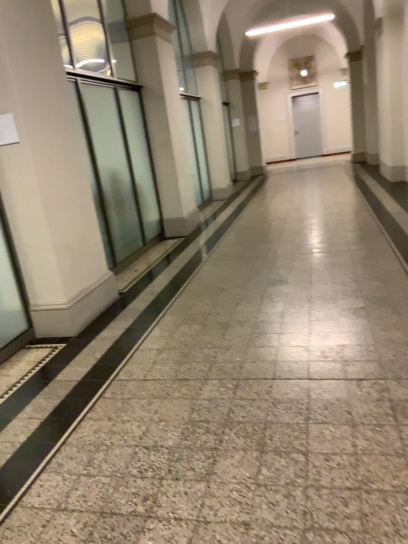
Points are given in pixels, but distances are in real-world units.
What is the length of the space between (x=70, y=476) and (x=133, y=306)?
7.05 feet

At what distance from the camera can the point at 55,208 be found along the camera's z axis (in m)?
3.53

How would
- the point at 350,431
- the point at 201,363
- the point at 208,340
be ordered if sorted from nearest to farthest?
the point at 350,431 → the point at 201,363 → the point at 208,340

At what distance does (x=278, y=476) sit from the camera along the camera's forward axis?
1.88 metres

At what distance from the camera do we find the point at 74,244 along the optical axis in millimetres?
3785

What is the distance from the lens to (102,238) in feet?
13.7

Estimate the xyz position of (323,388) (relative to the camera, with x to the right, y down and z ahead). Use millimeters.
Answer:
(648, 663, 2443)

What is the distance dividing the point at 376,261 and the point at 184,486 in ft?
10.4

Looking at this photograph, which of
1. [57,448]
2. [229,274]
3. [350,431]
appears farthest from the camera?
[229,274]

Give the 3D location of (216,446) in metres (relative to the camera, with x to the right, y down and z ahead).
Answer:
(0.06, 0.84, 2.11)

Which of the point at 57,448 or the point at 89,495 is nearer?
the point at 89,495

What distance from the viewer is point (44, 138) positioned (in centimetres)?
345

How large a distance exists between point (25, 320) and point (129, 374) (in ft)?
4.35

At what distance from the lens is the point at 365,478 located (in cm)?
180

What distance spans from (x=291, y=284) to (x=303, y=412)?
6.32 feet

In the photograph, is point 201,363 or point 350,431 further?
point 201,363

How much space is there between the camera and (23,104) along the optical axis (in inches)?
129

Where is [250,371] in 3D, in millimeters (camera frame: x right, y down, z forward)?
(288, 638, 2729)

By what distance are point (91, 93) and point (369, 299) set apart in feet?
11.6

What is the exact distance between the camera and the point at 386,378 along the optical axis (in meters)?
2.47

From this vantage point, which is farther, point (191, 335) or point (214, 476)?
point (191, 335)

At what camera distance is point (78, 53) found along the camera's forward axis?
4.57m

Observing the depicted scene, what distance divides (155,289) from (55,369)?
155 centimetres
